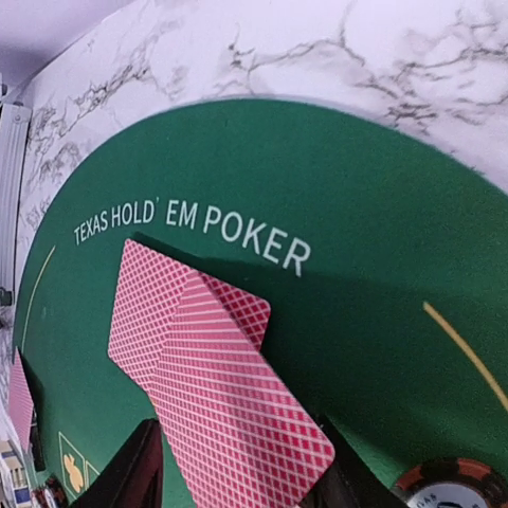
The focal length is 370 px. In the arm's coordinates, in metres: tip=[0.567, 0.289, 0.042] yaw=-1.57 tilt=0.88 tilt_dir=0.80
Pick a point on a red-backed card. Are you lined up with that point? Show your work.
Red-backed card: at (250, 449)
Going straight down, the gripper lands at: (234, 435)
Gap right in the image ≈ 0.006 m
Gap up in the image ≈ -0.002 m
Image right, in the arm's axes = (cos(yaw), sin(yaw)) = (cos(-1.57), sin(-1.57)) = (0.001, -1.000)
Image up, in the arm's axes = (-sin(yaw), cos(yaw)) = (1.000, 0.001)
Move = gap right × image right + gap up × image up = 0.006 × (0.001, -1.000) + (-0.002) × (1.000, 0.001) = (-0.002, -0.006) m
New position = tip + move = (0.567, 0.289) + (-0.002, -0.006) = (0.565, 0.283) m
Length of the move = √((-0.002)² + (-0.006)²) = 0.006 m
Lined up (within 0.02 m)? 0.006 < 0.02, so yes
